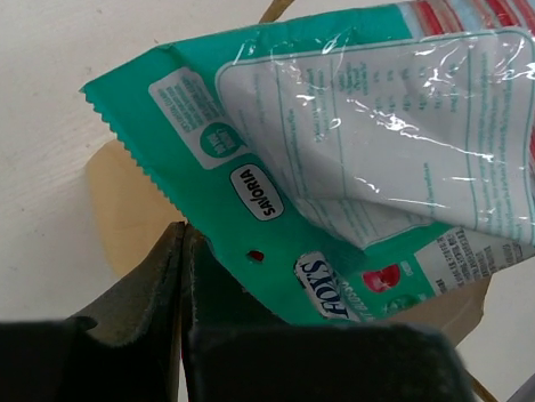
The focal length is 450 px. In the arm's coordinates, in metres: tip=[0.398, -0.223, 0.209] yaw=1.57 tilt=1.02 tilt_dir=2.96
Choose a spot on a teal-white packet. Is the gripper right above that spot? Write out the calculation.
Teal-white packet: pixel (353, 138)
Spot straight below the gripper: (123, 221)
Offset right in the image ≈ 0.020 m
Offset up in the image ≈ 0.019 m
Image right, in the arm's axes = (cos(yaw), sin(yaw)) = (cos(1.57), sin(1.57)) = (0.001, 1.000)
Image up, in the arm's axes = (-sin(yaw), cos(yaw)) = (-1.000, 0.001)
Move = offset right * image right + offset up * image up = 0.020 * (0.001, 1.000) + 0.019 * (-1.000, 0.001) = (-0.019, 0.020) m
Target = tip + move = (0.398, -0.223) + (-0.019, 0.020) = (0.379, -0.203) m
Length of the move = sqrt((-0.019)^2 + 0.020^2) = 0.028 m
Lined up (within 0.02 m)? 0.028 >= 0.02, so no
